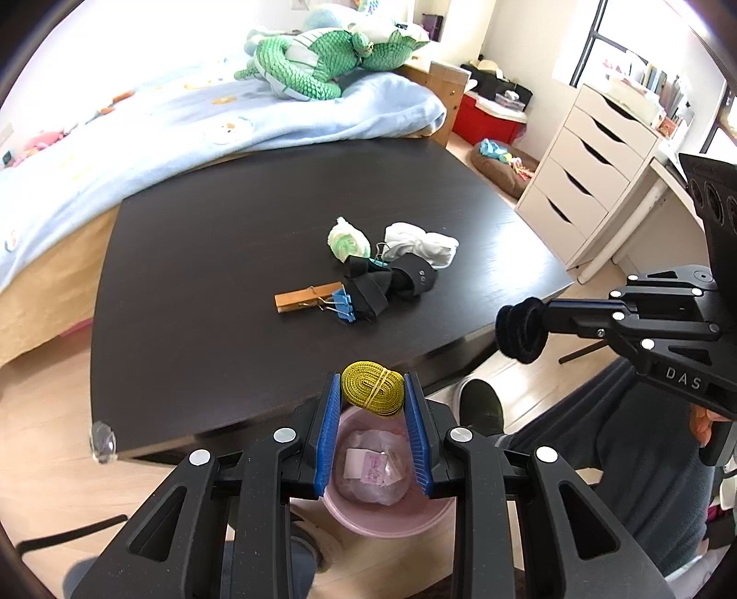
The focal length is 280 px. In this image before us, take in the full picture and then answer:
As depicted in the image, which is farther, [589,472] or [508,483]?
[589,472]

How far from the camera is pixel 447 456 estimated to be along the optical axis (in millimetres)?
72

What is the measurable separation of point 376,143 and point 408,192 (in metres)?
0.16

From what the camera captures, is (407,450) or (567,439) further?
(407,450)

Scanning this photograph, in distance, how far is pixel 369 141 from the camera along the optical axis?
438 millimetres

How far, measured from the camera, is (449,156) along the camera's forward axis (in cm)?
44.9

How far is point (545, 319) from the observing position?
0.14 meters

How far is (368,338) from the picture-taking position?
0.780 ft

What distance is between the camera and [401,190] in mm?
362

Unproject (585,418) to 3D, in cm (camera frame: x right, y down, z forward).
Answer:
(24.4, 12.1, 23.9)

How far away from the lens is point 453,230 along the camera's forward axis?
33.1 cm

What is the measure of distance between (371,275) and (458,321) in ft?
0.31

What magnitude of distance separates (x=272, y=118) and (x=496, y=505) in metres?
0.53

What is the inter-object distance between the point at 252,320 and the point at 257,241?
9.7 cm

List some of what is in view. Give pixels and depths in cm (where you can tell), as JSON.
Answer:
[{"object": "dark table", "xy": [231, 240], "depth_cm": 27.6}, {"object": "blue duvet", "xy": [184, 125], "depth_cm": 38.4}, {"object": "white crumpled cloth", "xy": [422, 244], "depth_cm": 25.5}, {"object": "green plush", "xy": [318, 65]}, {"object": "green-white wad", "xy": [349, 240], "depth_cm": 25.4}, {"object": "wooden clothespin", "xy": [307, 297], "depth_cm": 23.6}]

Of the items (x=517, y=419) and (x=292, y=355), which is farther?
(x=517, y=419)

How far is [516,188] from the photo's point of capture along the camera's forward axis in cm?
107.9

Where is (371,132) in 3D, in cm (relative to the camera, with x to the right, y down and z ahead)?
(-0.1, -31.9, 43.2)
